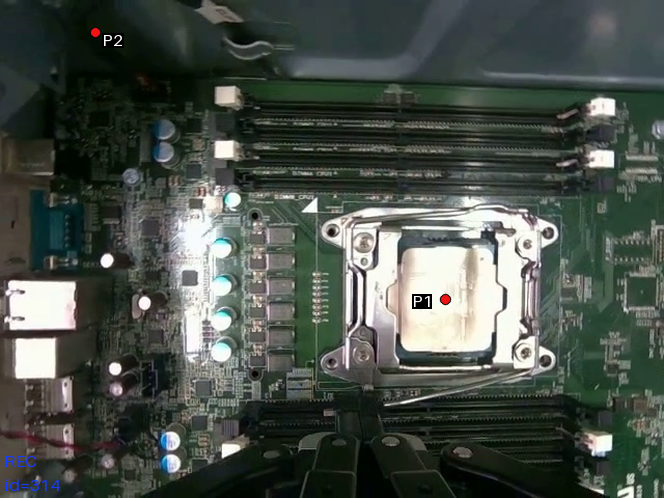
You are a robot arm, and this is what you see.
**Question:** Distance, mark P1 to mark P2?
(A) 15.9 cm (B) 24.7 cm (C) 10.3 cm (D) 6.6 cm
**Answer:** A

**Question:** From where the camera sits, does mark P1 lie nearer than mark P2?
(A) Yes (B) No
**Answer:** B

